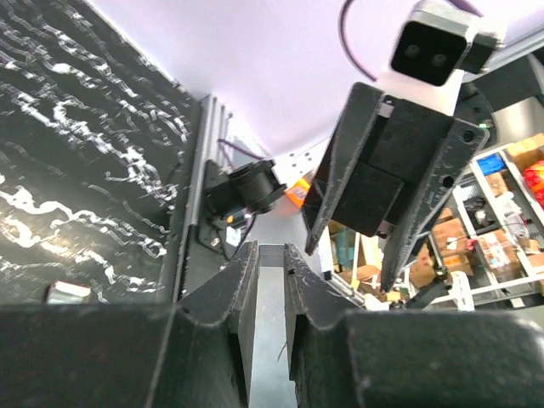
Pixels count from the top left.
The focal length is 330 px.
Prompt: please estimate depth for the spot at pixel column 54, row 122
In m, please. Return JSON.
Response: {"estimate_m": 0.432}

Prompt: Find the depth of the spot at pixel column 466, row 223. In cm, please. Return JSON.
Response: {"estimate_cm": 365.8}

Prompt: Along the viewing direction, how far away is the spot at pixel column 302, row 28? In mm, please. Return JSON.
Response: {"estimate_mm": 688}

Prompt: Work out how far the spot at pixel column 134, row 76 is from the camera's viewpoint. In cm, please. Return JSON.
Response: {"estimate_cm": 60.1}

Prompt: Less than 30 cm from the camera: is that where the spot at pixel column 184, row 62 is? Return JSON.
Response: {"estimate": false}

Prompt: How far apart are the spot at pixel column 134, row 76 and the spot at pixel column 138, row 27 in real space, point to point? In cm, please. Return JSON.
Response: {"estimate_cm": 12.0}

